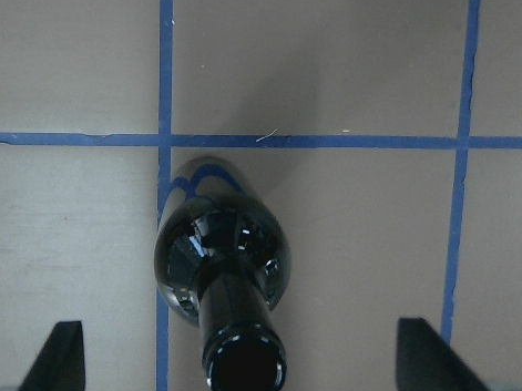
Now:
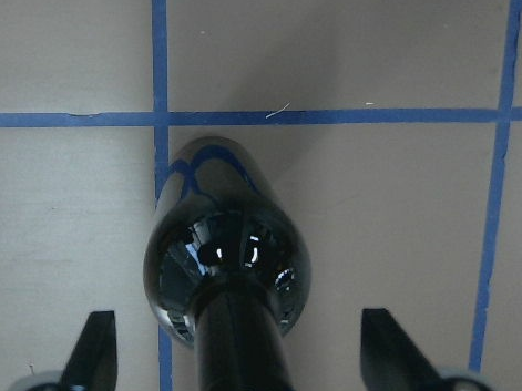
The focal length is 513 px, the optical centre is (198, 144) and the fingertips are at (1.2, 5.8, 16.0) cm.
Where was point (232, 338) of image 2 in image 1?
[226, 302]
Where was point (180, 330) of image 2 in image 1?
[185, 307]
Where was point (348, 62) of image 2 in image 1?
[328, 95]
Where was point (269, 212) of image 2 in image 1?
[259, 211]
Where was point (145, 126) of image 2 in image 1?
[151, 147]
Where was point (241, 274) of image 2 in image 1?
[234, 254]
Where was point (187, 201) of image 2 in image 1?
[190, 202]
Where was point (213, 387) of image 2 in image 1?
[212, 339]
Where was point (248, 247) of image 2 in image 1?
[241, 237]
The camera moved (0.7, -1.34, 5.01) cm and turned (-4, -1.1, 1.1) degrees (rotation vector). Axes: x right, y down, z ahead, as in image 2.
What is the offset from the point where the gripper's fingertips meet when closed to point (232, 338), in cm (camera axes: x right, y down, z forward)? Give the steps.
Same point in image 1: (226, 302)
Lens distortion: small
Corrected for the turn = (226, 302) rotated by (4, 1.1, -1.1) degrees = (238, 263)
Shift in y = 263 − 338 = -75 px
Pixels from centre = 263 − 144 = 119 px
Depth = (focal length × move down − pixels from centre × move ahead) / shift = (513 × (-1.34) − 119 × 5.01) / (-75) = (-687.42 − 596.19) / (-75) = -1283.61 / (-75) = 17.1 cm
Right of the camera = (x − centre x) × depth / focal length = (232 − 198) × 17.1 / 513 = 1.1 cm
Down from the camera = (y − centre y) × depth / focal length = (338 − 144) × 17.1 / 513 = 6.5 cm
Offset = (right, down, depth) − fingertips = (1.1, 6.5, 17.1) − (1.2, 5.8, 16.0) = (-0.1, 0.7, 1.1) cm
Between the fingers? maybe
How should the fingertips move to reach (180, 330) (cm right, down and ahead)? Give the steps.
Same point in image 1: (185, 307)
Lens distortion: small
Corrected for the turn = (185, 307) rotated by (4, 1.1, -1.1) degrees = (198, 268)
Shift in y = 268 − 330 = -62 px
Pixels from centre = 268 − 144 = 124 px
Depth = (focal length × move down − pixels from centre × move ahead) / shift = (513 × (-1.34) − 124 × 5.01) / (-62) = (-687.42 − 621.24) / (-62) = -1308.66 / (-62) = 21.1 cm
Right of the camera = (x − centre x) × depth / focal length = (180 − 198) × 21.1 / 513 = -0.7 cm
Down from the camera = (y − centre y) × depth / focal length = (330 − 144) × 21.1 / 513 = 7.7 cm
Offset = (right, down, depth) − fingertips = (-0.7, 7.7, 21.1) − (1.2, 5.8, 16.0) = (-1.9, 1.9, 5.1) cm
Between the fingers? no
